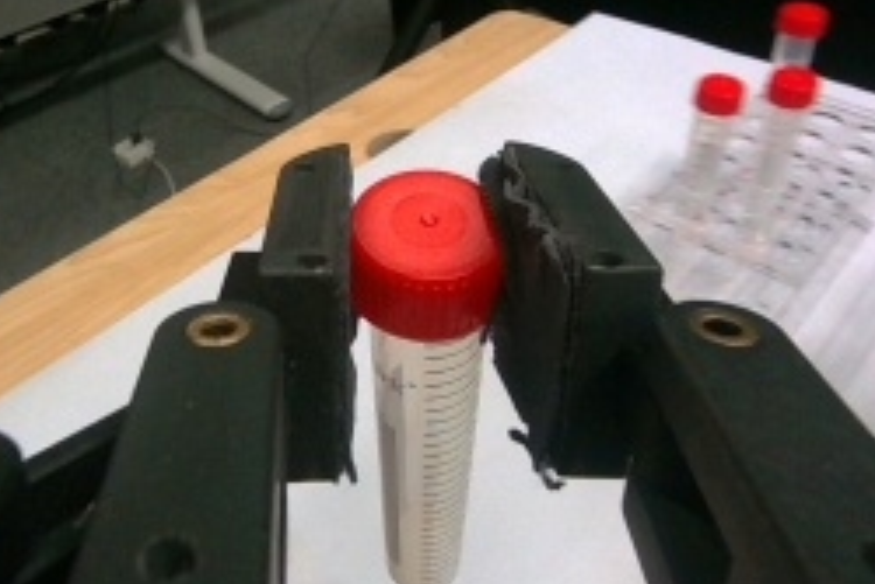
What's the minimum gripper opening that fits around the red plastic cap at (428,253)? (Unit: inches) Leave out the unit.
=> 0.6
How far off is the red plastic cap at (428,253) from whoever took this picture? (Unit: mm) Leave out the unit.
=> 83
